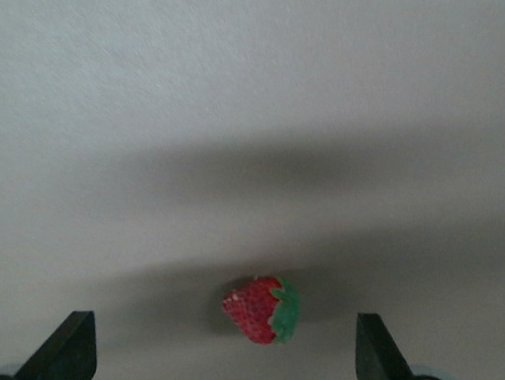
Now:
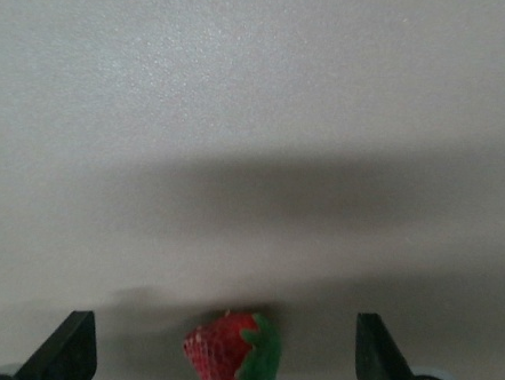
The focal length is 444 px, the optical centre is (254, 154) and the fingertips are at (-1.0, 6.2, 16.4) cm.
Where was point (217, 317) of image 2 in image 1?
[248, 280]
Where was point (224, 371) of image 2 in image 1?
[260, 320]
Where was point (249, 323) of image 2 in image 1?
[275, 284]
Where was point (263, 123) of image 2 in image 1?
[261, 109]
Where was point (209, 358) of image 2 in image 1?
[247, 311]
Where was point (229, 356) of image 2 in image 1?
[262, 309]
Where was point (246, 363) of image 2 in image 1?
[276, 313]
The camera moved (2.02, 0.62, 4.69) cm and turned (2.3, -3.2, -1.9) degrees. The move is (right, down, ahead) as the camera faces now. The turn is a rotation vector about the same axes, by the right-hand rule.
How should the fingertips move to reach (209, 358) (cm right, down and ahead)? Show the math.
Same point in image 1: (247, 311)
Lens distortion: small
Without the rotation = (247, 311) rotated by (-2.3, 3.2, 1.9) degrees = (266, 332)
Shift in x = 266 − 209 = 57 px
Pixels from centre = 266 − 254 = 12 px
Depth = (focal length × move right − pixels from centre × move ahead) ÷ shift = (444 × 2.02 − 12 × 4.69) ÷ 57 = (896.88 − 56.28) ÷ 57 = 840.6 ÷ 57 = 14.7 cm
Right of the camera = (x − centre x) × depth ÷ focal length = (209 − 254) × 14.7 ÷ 444 = -1.5 cm
Down from the camera = (y − centre y) × depth ÷ focal length = (358 − 154) × 14.7 ÷ 444 = 6.8 cm
From the fingertips = (right, down, depth) − fingertips = (-1.5, 6.8, 14.7) − (-1.0, 6.2, 16.4) = (-0.5, 0.6, -1.7) cm
Between the fingers? yes
